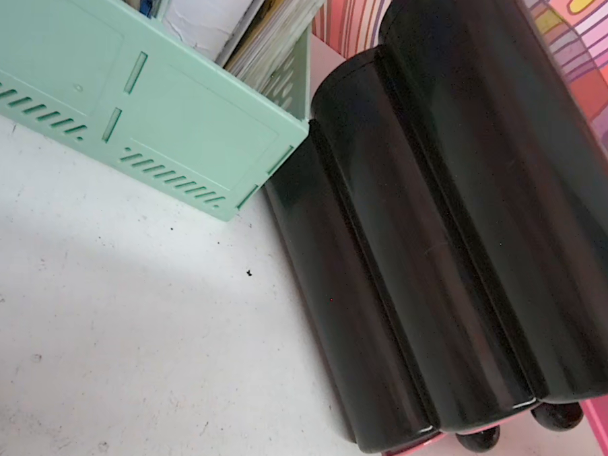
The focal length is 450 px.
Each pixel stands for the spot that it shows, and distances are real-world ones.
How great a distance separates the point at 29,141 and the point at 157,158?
6.3 cm

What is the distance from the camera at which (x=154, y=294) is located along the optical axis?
0.788 feet

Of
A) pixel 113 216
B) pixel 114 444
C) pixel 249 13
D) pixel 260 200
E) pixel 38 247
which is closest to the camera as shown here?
pixel 114 444

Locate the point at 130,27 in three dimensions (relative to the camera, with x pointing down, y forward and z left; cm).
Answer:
(-7.8, 20.3, 7.3)

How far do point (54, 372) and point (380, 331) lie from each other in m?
0.159

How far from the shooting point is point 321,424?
265mm

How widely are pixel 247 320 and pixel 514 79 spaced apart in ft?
0.596

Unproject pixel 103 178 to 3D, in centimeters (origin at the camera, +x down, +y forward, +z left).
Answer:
(-2.4, 25.7, 11.1)

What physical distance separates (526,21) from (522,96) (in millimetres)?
36

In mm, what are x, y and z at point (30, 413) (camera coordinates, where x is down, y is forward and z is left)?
(72, 182, 113)

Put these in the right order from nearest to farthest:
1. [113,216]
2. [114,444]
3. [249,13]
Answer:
1. [114,444]
2. [113,216]
3. [249,13]

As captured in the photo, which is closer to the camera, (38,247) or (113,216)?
(38,247)

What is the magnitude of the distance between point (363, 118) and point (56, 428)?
0.668 ft

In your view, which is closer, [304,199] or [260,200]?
[304,199]

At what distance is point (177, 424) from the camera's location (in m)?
0.214

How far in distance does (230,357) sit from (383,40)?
18.1 centimetres

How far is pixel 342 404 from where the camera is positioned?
0.927ft

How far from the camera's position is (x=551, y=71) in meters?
0.205

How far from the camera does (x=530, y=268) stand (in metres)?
0.194

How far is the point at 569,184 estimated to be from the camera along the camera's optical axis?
190mm

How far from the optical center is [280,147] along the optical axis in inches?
9.73

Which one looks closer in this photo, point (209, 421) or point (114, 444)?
point (114, 444)

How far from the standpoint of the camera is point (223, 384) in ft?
0.783
